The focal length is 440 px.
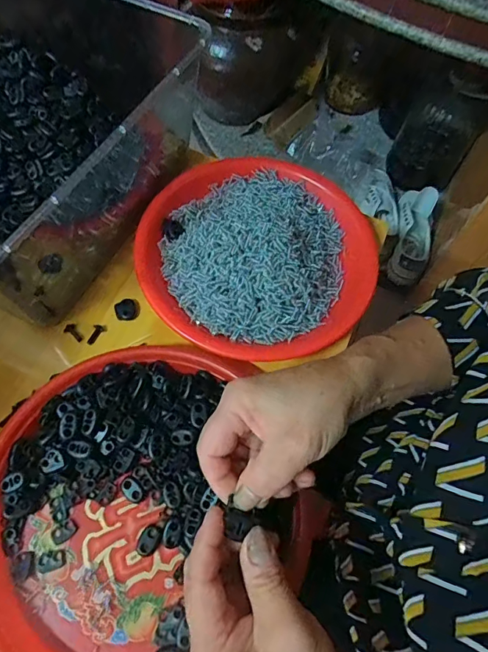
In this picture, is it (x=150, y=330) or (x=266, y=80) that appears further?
(x=266, y=80)

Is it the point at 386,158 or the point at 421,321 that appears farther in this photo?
the point at 386,158

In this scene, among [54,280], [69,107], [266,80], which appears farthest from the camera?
[266,80]

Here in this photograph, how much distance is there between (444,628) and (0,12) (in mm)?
637

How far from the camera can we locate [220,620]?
238mm

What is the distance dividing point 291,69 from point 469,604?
45.00 inches

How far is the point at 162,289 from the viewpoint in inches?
16.14

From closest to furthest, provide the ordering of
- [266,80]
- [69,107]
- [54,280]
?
1. [54,280]
2. [69,107]
3. [266,80]

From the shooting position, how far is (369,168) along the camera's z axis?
41.90 inches

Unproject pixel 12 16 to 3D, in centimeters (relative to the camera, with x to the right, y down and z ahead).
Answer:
(-24.6, -32.9, 45.2)

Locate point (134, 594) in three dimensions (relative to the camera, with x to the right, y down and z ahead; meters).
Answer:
(-0.078, 0.189, 0.322)

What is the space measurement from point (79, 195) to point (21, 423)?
207mm

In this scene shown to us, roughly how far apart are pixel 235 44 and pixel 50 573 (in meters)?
0.963

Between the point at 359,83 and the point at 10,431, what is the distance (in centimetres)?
118.5

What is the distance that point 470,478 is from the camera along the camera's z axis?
9.57 inches

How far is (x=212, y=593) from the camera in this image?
245 millimetres

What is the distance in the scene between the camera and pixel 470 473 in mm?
243

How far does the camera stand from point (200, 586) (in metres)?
0.246

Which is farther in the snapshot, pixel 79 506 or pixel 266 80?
pixel 266 80

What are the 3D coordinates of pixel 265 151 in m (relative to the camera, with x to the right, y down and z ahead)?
(0.056, -0.452, 1.120)

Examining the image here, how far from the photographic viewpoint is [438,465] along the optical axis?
10.18 inches

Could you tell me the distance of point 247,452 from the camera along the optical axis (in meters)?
0.297

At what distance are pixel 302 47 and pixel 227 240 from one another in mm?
837
